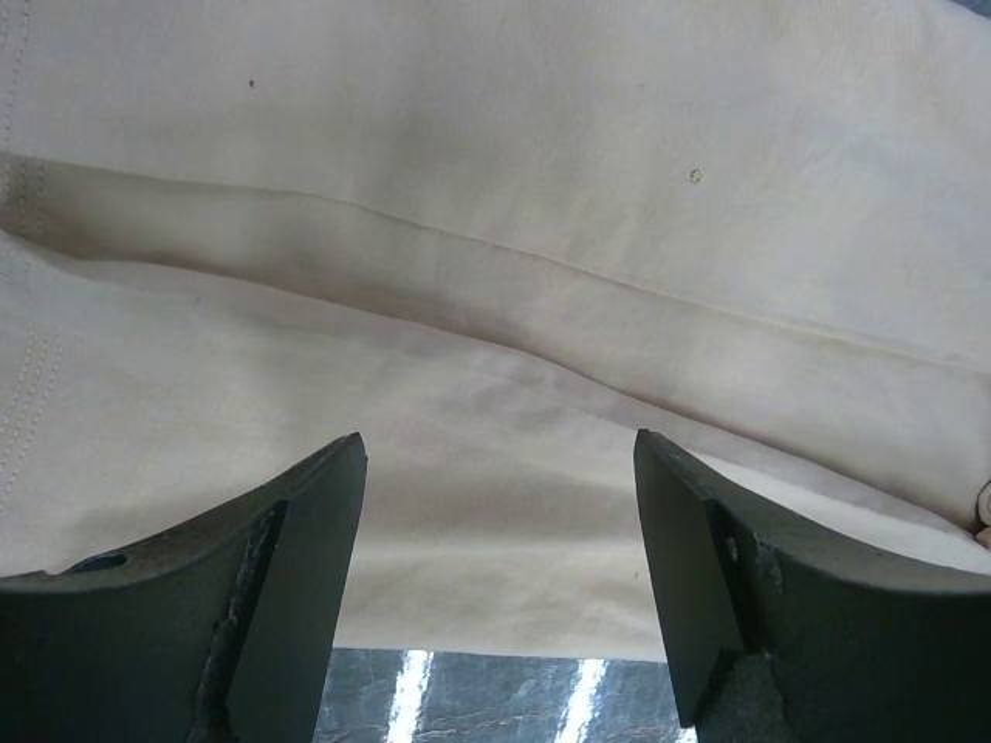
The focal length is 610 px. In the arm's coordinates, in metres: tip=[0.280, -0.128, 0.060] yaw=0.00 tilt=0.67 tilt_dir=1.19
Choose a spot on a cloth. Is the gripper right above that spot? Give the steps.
Cloth: pixel (692, 220)
Spot straight below the gripper: (456, 395)
Gap right in the image ≈ 0.079 m
Gap up in the image ≈ 0.053 m
Image right, in the arm's axes = (cos(yaw), sin(yaw)) = (cos(0.00), sin(0.00)) = (1.000, 0.000)
Image up, in the arm's axes = (-sin(yaw), cos(yaw)) = (0.000, 1.000)
Move = gap right × image right + gap up × image up = 0.079 × (1.000, 0.000) + 0.053 × (0.000, 1.000) = (0.079, 0.053) m
Goal = tip + move = (0.280, -0.128) + (0.079, 0.053) = (0.359, -0.075) m
Distance to move = √(0.079² + 0.053²) = 0.095 m
Lined up (within 0.02 m)? 0.095 ≥ 0.02, so no
